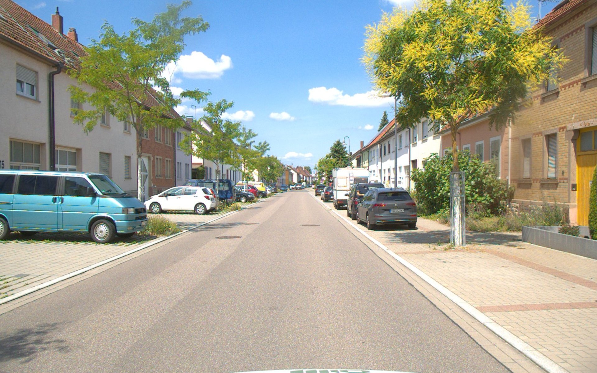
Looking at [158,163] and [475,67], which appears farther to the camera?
[158,163]

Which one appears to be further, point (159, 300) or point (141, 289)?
point (141, 289)

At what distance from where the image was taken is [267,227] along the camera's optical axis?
2010 cm

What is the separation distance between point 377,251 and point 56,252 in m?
7.67

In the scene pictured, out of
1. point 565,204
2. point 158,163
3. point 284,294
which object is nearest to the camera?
point 284,294

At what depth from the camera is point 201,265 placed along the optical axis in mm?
9830

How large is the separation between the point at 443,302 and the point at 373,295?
38.7 inches

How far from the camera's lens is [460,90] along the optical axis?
13.7 metres

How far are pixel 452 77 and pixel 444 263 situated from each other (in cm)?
414

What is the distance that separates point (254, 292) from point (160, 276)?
2.14 meters

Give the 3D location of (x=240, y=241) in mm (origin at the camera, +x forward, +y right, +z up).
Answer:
(14508, -1825, -1598)

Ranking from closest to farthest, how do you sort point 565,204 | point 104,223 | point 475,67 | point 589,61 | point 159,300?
point 159,300 → point 475,67 → point 104,223 → point 589,61 → point 565,204

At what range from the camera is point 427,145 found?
3672 cm

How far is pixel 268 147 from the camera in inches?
2752

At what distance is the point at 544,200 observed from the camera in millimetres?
17078

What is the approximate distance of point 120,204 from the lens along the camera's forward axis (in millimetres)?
13659

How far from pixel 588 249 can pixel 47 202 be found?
13266 mm

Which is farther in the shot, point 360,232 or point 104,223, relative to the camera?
point 360,232

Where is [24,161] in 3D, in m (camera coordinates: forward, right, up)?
(21.95, -12.21, 0.93)

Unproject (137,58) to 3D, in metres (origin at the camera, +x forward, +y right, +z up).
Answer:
(14.74, -4.86, 3.50)

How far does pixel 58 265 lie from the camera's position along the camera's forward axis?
31.9 feet

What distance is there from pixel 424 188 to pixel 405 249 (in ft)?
37.6

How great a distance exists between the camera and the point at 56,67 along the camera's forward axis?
24.1 meters
